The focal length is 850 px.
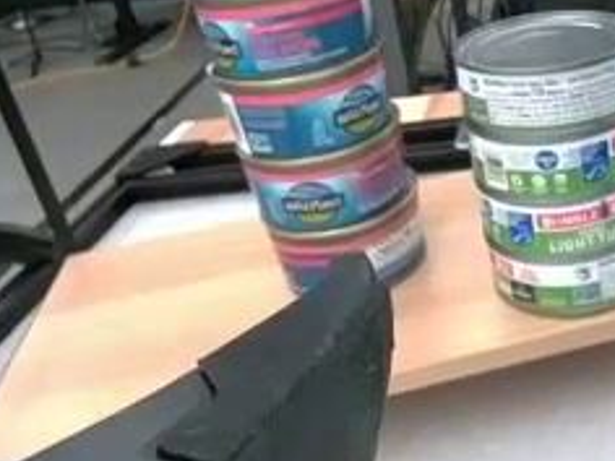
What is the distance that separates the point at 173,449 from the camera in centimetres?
6.6

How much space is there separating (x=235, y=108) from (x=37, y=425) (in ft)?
0.557

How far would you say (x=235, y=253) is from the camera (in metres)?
0.530

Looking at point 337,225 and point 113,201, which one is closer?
point 337,225

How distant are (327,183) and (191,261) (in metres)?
0.147

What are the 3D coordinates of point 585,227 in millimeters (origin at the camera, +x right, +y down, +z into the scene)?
(122, 0, 362)

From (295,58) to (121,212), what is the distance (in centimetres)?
38.1

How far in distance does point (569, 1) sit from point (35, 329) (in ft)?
1.267

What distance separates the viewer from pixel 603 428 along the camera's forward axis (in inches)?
15.37

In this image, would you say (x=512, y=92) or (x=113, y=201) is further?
(x=113, y=201)

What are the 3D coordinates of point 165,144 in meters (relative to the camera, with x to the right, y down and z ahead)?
(-0.122, -0.079, 0.806)

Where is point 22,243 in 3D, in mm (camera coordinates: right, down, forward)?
(-191, 7, 653)

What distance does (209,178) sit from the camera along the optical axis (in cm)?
73.4

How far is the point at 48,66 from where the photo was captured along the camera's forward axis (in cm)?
417.4

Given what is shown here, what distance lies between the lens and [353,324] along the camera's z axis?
0.089 metres

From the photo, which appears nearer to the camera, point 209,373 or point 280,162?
point 209,373

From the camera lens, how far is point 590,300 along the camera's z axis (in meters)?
0.380

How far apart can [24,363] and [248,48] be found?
0.683 feet

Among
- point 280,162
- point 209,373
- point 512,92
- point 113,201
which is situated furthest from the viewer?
point 113,201

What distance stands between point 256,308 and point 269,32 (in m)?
0.154

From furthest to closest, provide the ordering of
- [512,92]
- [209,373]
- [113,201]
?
[113,201] → [512,92] → [209,373]

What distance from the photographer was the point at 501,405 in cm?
42.4

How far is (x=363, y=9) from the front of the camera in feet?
1.313
